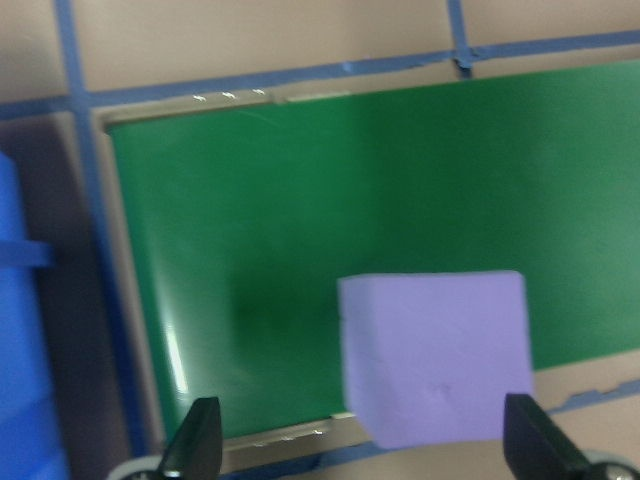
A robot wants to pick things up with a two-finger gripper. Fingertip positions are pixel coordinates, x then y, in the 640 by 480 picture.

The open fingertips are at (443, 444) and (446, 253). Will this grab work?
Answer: Yes

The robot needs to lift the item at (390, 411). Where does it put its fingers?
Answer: [[418, 253], [429, 445]]

